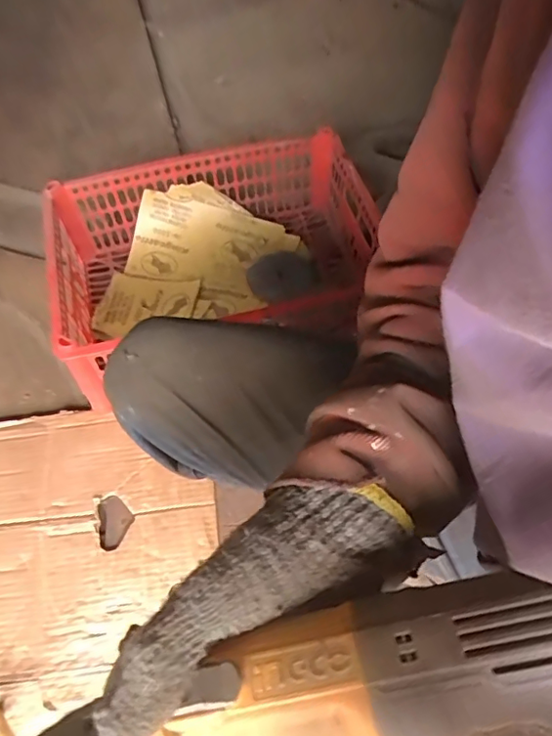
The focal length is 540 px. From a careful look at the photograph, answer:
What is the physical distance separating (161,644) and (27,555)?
1.631 feet

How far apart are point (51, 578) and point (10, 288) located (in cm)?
46.8

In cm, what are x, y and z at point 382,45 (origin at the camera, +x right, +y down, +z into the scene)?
(25.8, -78.3, 138.5)

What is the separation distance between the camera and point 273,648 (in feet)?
0.759

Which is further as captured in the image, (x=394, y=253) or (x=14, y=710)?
(x=14, y=710)

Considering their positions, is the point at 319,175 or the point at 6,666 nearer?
the point at 6,666

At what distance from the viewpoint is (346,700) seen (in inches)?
8.38

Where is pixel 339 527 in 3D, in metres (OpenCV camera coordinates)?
(0.031, 0.078, 0.264)

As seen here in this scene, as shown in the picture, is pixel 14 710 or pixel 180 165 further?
pixel 180 165

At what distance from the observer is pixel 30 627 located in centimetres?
59.1

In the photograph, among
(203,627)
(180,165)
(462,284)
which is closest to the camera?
(462,284)

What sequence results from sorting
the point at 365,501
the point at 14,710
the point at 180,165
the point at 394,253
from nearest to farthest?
1. the point at 365,501
2. the point at 394,253
3. the point at 14,710
4. the point at 180,165

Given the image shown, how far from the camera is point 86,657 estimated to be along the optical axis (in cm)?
58.1

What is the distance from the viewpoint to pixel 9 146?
0.991 metres

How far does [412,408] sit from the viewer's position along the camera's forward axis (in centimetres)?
28.5

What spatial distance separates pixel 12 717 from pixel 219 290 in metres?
0.600

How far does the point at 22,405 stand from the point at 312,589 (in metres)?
0.611

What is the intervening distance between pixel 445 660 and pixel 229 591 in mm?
93

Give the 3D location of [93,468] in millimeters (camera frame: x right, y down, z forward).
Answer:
(-238, 131, 693)

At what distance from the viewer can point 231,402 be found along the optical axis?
17.70 inches

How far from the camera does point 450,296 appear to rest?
0.712 ft

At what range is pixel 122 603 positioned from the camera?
60.8 centimetres

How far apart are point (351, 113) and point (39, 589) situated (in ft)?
4.196
